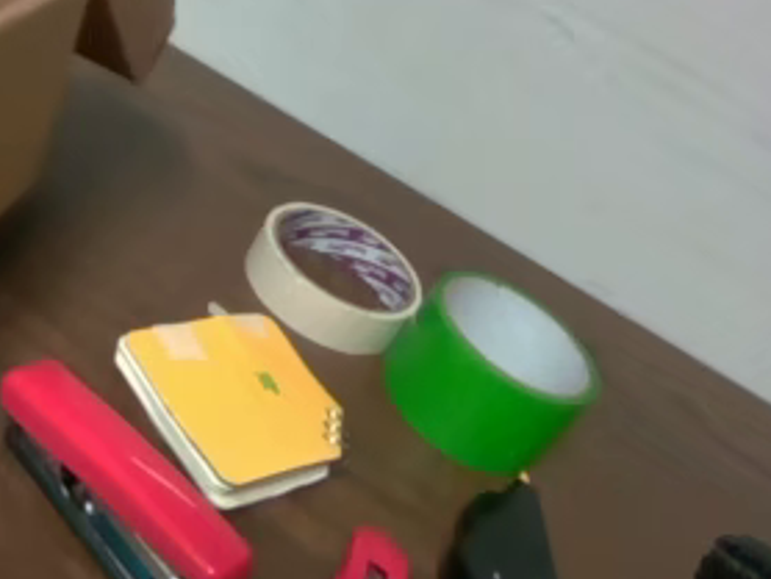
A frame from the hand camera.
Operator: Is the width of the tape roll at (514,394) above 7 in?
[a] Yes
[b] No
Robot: b
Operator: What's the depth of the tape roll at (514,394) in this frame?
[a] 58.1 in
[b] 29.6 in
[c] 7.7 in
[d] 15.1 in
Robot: d
